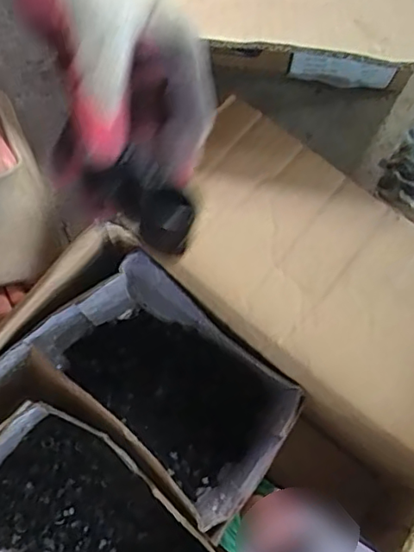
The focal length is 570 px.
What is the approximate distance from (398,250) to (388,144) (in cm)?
21.3

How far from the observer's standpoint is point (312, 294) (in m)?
0.408

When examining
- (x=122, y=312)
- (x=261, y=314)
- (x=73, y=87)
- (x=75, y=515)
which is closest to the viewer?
(x=73, y=87)

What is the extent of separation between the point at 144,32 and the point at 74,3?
0.039 meters

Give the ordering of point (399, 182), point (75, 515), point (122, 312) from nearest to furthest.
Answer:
point (75, 515) < point (122, 312) < point (399, 182)

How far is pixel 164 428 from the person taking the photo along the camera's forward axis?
0.487m

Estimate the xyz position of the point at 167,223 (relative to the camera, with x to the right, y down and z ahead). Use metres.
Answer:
(-0.020, -0.026, 0.288)

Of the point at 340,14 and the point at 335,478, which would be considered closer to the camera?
the point at 340,14

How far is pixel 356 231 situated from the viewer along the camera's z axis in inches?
16.86

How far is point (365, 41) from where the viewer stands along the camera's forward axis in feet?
1.308

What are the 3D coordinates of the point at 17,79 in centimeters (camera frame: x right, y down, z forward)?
(-19.3, -19.8, 60.3)

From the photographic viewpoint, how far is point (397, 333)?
0.407 m

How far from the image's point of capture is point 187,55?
320 mm

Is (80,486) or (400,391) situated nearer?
(400,391)

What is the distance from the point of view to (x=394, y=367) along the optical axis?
40.2cm

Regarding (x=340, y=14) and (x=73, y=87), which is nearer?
(x=73, y=87)

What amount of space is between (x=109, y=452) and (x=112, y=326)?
111 millimetres

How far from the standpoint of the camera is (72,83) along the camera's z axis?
0.284 m

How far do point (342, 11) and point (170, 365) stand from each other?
30.3 cm

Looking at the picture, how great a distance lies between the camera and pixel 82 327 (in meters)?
0.501

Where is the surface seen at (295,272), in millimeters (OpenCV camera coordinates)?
(62, -2, 407)

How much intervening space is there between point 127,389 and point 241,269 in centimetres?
16.8

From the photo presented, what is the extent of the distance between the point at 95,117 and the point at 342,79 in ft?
1.206
